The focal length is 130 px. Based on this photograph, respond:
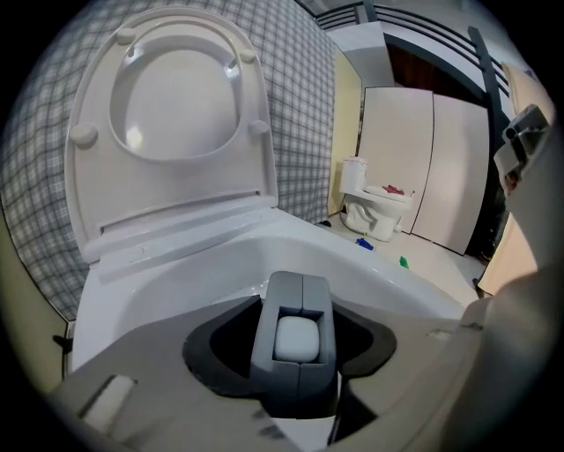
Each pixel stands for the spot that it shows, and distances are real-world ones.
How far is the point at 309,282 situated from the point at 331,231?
1146 millimetres

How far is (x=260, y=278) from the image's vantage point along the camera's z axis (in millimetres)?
231

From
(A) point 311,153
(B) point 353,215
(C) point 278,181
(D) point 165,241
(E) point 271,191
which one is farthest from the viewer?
(B) point 353,215

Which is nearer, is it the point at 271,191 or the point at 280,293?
the point at 280,293

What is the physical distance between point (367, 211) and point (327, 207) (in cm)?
38.5

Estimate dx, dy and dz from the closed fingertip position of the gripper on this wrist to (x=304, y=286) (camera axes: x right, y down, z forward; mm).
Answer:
(4, -17, -32)

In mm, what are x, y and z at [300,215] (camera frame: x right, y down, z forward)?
(108, -86, 943)

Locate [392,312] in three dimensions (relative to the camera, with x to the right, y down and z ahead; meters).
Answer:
(0.125, 0.098, 0.114)

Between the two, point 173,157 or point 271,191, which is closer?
point 173,157

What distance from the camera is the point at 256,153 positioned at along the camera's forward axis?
252 millimetres

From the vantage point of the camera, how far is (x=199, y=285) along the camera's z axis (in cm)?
16.3

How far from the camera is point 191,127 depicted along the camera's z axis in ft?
0.604

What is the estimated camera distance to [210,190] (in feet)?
0.675

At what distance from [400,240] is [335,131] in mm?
1207

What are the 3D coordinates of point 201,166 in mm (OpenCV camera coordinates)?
(-131, -96, 177)

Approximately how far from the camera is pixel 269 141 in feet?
0.828

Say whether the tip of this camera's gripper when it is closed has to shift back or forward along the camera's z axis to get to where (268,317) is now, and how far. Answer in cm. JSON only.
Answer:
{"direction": "back", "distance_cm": 5.0}

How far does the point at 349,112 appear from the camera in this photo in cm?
101.5

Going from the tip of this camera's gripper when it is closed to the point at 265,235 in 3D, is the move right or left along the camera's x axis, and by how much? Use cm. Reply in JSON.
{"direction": "left", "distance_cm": 3.8}

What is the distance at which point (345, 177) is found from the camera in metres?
1.069

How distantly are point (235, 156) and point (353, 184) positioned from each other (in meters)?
1.094

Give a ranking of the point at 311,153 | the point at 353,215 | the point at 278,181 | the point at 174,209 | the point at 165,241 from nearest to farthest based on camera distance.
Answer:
the point at 165,241 < the point at 174,209 < the point at 278,181 < the point at 311,153 < the point at 353,215

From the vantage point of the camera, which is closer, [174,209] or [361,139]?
[174,209]

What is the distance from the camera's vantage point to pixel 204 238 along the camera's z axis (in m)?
0.168

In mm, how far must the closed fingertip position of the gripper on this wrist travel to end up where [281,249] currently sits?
104

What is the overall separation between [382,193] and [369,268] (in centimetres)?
107.9

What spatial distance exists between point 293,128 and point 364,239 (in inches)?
39.29
